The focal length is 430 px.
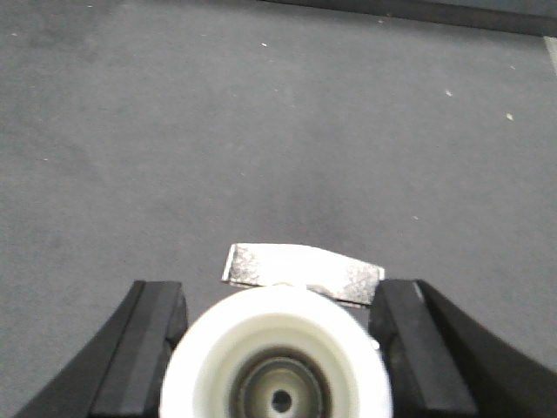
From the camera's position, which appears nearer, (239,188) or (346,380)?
(346,380)

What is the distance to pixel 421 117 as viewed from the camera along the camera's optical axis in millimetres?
666

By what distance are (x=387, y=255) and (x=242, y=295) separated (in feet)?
1.491

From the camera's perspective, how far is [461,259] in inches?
20.72

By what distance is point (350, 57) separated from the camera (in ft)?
2.423

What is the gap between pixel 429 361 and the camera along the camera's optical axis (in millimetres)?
83

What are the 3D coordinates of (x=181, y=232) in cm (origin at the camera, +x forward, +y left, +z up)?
(53.0, 11.9, -4.7)

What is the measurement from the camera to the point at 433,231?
0.549 meters

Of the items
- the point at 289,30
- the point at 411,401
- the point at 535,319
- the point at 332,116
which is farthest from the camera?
the point at 289,30

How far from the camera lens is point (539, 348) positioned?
0.466 metres

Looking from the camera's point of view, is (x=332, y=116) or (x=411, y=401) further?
(x=332, y=116)

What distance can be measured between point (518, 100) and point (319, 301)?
73.0 cm

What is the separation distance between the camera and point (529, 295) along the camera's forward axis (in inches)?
19.77

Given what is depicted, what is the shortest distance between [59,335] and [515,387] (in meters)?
0.483

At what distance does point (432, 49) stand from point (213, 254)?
0.537 m

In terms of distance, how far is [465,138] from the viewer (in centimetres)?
64.3

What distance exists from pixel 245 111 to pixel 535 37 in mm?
555

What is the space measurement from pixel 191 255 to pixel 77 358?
17.28 inches

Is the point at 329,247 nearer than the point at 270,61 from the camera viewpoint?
Yes

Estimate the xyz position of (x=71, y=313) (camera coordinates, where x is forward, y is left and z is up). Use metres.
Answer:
(0.468, 0.222, -0.128)

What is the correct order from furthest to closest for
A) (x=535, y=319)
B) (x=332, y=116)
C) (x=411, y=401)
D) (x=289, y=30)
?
(x=289, y=30) → (x=332, y=116) → (x=535, y=319) → (x=411, y=401)

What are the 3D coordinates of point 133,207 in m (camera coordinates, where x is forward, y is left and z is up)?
(0.547, 0.183, -0.016)

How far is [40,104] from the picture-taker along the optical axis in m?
0.638
